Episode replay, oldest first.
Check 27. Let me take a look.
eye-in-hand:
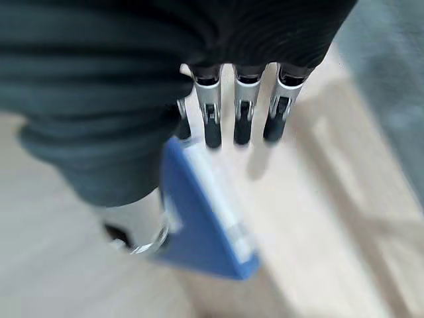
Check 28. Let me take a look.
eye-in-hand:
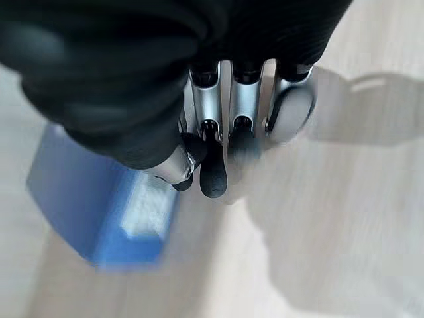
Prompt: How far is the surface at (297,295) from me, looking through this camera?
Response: 10.9 cm

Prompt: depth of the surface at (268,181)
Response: 13.5 cm

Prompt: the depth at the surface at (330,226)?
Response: 10.8 cm

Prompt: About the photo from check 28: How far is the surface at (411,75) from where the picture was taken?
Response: 10.3 cm

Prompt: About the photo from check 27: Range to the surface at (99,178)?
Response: 8.6 cm

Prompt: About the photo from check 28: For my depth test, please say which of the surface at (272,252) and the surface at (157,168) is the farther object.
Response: The surface at (272,252)

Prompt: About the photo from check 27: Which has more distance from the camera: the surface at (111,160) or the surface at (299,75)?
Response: The surface at (299,75)

